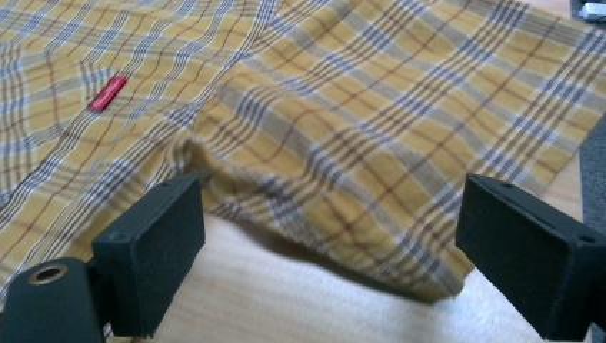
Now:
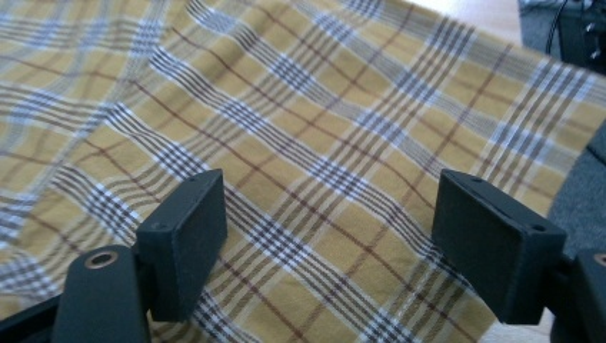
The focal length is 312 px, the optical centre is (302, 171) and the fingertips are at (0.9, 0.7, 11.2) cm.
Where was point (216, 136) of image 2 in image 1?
[321, 75]
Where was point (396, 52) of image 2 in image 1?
[460, 24]
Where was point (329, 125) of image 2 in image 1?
[406, 72]
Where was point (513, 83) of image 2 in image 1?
[560, 47]
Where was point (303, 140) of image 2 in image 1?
[387, 81]
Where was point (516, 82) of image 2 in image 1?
[563, 46]
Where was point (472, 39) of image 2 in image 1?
[526, 14]
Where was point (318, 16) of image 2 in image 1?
out of view
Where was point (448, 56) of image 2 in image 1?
[504, 28]
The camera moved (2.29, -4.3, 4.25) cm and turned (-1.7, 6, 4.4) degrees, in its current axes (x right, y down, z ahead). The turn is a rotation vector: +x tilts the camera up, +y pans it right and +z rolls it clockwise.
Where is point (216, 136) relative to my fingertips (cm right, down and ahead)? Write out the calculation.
Same point in image 1: (321, 75)
Lens distortion: small
Corrected for the turn = (321, 75) rotated by (1.7, -6, -4.4) degrees = (280, 65)
Parallax in y = 65 − 136 = -71 px
Pixels from centre = 65 − 171 = -106 px
Depth = (focal length × move down − pixels from centre × move ahead) ÷ parallax = (312 × (-4.3) − (-106) × 4.25) ÷ (-71) = (-1341.6 − (-450.5)) ÷ (-71) = -891.1 ÷ (-71) = 12.6 cm
Right of the camera = (x − centre x) × depth ÷ focal length = (216 − 302) × 12.6 ÷ 312 = -3.5 cm
Down from the camera = (y − centre y) × depth ÷ focal length = (136 − 171) × 12.6 ÷ 312 = -1.4 cm
Offset = (right, down, depth) − fingertips = (-3.5, -1.4, 12.6) − (0.9, 0.7, 11.2) = (-4.4, -2.1, 1.4) cm
Between the fingers? no
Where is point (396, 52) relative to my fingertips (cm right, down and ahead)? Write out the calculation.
Same point in image 1: (460, 24)
Lens distortion: small
Corrected for the turn = (460, 24) rotated by (1.7, -6, -4.4) degrees = (411, 9)
Parallax in y = 9 − 52 = -43 px
Pixels from centre = 9 − 171 = -162 px
Depth = (focal length × move down − pixels from centre × move ahead) ÷ parallax = (312 × (-4.3) − (-162) × 4.25) ÷ (-43) = (-1341.6 − (-688.5)) ÷ (-43) = -653.1 ÷ (-43) = 15.2 cm
Right of the camera = (x − centre x) × depth ÷ focal length = (396 − 302) × 15.2 ÷ 312 = 4.6 cm
Down from the camera = (y − centre y) × depth ÷ focal length = (52 − 171) × 15.2 ÷ 312 = -5.8 cm
Offset = (right, down, depth) − fingertips = (4.6, -5.8, 15.2) − (0.9, 0.7, 11.2) = (3.7, -6.5, 4.0) cm
Between the fingers? no
